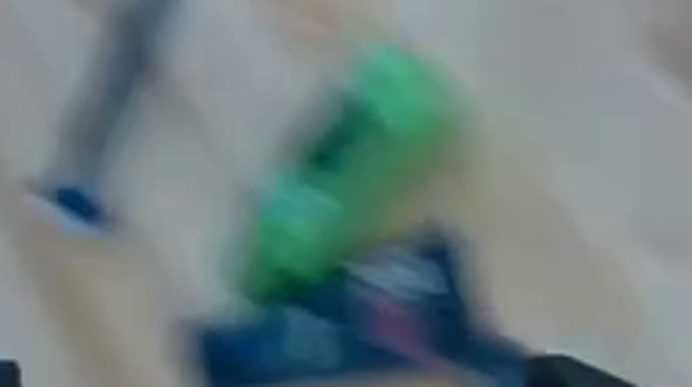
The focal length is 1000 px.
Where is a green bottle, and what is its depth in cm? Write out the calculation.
Location: (370, 153)
Endpoints: (267, 299), (425, 64)
Size in the image = √((425 - 267)² + (299 - 64)²) = 283 px
True size ≈ 9.6 cm
Depth = focal length × true size / size in the image = 1000 × 9.6 / 283 = 33.9 cm
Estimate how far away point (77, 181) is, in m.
0.443
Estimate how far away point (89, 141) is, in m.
0.440
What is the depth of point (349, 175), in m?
0.319
